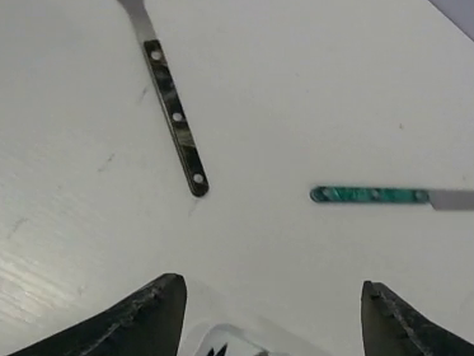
Distance between end-effector fingertips and the dark-handled fork at pixel (x=162, y=88)? (in m) Reply in plain English.
Distance from the fingertips to the dark-handled fork at pixel (x=162, y=88): 0.249 metres.
